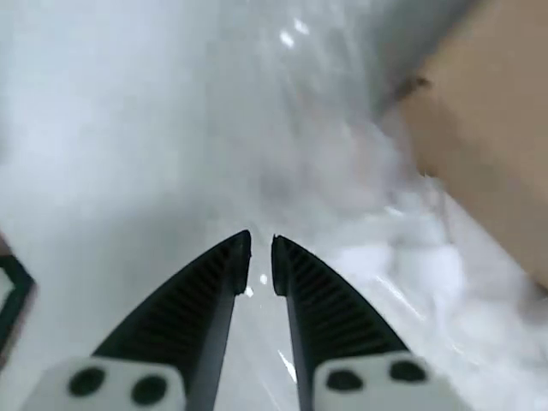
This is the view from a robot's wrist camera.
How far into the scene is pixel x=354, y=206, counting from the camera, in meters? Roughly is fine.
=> Around 0.17 meters.
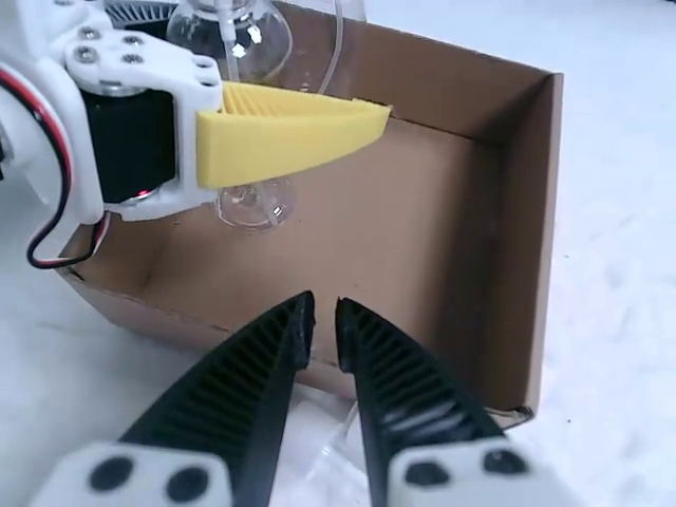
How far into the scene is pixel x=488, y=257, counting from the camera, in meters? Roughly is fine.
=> Around 0.24 meters.
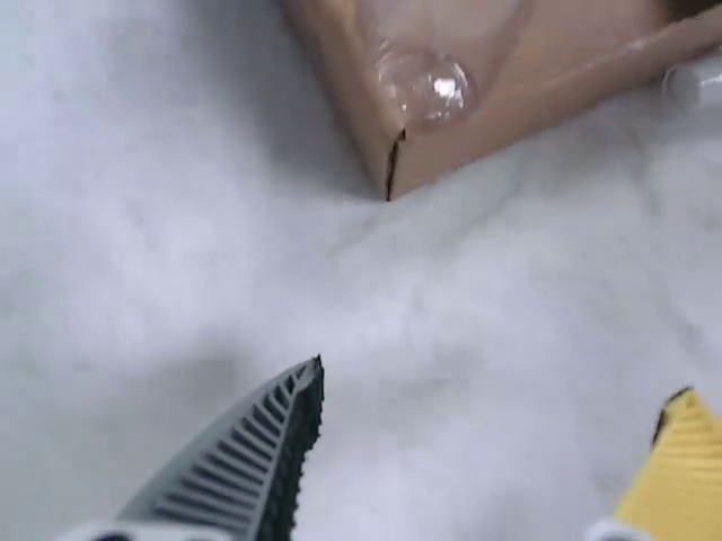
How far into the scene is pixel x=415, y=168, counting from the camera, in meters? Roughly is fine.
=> Around 0.15 meters.
